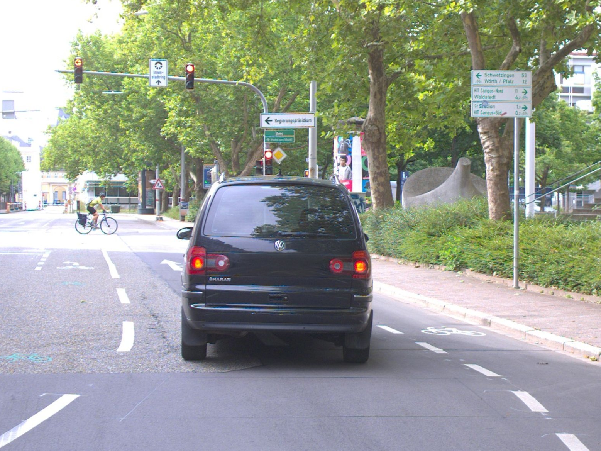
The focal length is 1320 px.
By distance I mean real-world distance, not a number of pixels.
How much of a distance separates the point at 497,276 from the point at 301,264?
41.2 ft

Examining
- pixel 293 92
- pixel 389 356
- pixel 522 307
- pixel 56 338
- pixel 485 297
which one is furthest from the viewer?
pixel 293 92

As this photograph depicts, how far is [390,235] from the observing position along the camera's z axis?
31088 mm

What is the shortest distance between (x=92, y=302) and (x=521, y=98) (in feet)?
25.3

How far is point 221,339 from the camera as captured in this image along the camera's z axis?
39.5 ft

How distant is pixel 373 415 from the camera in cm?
953

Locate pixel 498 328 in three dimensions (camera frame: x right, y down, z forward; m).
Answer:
(2.51, 1.29, 16.71)

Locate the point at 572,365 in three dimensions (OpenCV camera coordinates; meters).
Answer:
(2.68, 1.36, 12.99)

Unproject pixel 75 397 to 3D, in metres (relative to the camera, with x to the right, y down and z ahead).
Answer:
(-1.69, 1.28, 9.96)

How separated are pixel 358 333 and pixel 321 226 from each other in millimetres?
976

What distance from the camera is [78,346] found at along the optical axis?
531 inches

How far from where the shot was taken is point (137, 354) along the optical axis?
1287cm

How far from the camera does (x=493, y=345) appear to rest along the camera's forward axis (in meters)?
14.7

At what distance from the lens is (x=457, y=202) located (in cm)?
3156

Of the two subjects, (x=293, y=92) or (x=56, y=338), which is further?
(x=293, y=92)

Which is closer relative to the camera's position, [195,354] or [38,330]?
[195,354]

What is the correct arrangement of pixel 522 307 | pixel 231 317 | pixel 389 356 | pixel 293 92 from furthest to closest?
pixel 293 92
pixel 522 307
pixel 389 356
pixel 231 317

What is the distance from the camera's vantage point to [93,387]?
10.5 metres

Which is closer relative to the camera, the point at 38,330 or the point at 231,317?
the point at 231,317

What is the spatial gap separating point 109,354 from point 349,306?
273cm

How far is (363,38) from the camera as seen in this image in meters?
33.5

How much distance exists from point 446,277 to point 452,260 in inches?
90.3

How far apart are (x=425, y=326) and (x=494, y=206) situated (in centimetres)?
1219
